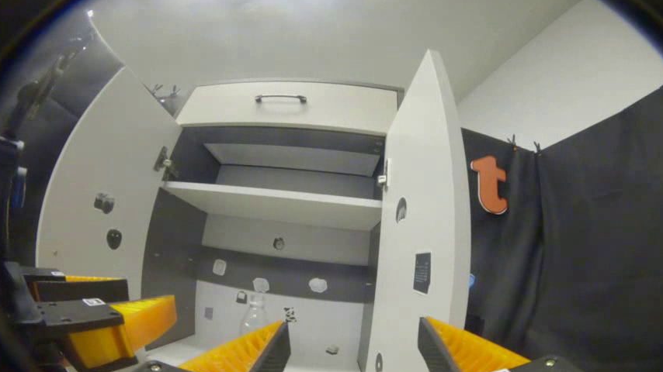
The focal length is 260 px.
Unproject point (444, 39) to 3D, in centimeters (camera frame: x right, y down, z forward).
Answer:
(73.2, -119.3, 131.7)

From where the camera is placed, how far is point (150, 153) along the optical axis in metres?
0.409

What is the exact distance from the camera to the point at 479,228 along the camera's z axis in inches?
30.01

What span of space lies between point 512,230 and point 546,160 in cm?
44.7

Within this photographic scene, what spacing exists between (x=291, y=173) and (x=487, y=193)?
70.6cm

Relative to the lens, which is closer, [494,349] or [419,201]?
[494,349]

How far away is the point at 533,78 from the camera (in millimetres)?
1034

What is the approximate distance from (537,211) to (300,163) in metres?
0.951

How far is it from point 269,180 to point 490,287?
851 millimetres

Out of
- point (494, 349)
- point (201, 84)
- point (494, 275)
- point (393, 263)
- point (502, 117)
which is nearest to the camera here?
point (494, 349)

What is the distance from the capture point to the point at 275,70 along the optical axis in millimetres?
1774

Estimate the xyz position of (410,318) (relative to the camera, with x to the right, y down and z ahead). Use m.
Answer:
(0.077, 0.148, 0.204)

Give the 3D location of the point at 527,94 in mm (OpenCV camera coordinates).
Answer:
(1172, -714, 1090)

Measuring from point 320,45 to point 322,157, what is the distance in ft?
4.644

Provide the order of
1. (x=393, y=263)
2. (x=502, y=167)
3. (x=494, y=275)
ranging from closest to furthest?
(x=393, y=263)
(x=494, y=275)
(x=502, y=167)

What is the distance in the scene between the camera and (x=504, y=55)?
4.156ft

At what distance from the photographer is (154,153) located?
42.3 centimetres

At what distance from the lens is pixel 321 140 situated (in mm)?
520

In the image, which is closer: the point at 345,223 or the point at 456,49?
the point at 345,223

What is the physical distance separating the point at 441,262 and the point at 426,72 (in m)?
0.249

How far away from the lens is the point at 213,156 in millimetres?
650

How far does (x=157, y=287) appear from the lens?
0.417 m

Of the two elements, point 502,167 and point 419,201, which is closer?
point 419,201
